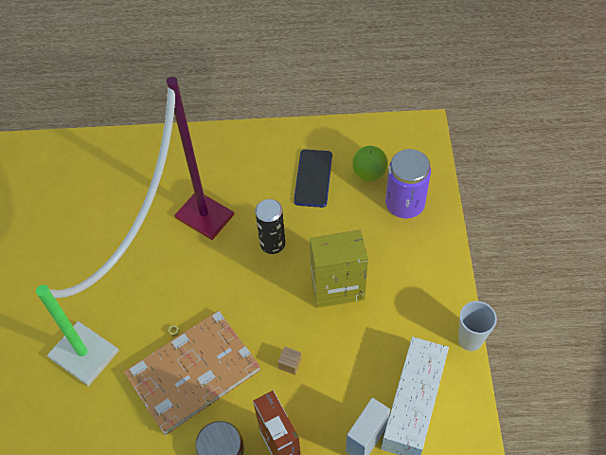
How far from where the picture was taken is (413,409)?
1428 millimetres

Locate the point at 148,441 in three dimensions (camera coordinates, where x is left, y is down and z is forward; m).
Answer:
(0.281, 0.388, 1.483)

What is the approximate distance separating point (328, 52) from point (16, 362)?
1.825 meters

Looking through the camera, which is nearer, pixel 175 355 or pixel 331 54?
pixel 175 355

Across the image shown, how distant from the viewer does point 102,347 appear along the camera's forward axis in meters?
1.567

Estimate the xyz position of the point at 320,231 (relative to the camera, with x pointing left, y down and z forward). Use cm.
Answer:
(-3.7, 0.9, 170.7)

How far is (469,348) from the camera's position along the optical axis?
154.5cm

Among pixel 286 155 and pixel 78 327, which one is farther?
pixel 286 155

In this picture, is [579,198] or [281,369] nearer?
[281,369]

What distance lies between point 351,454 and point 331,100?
1679 millimetres

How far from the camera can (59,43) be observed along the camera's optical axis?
10.120 feet

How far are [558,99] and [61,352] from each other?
2.009 metres

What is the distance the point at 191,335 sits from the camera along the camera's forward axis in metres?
1.571

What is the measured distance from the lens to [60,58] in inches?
119.81

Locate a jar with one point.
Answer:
(407, 183)

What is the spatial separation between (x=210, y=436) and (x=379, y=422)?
0.303 metres

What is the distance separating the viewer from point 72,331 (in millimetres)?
1475

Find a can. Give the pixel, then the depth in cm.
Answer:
[270, 226], 158.4 cm

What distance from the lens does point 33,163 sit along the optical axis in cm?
182.3
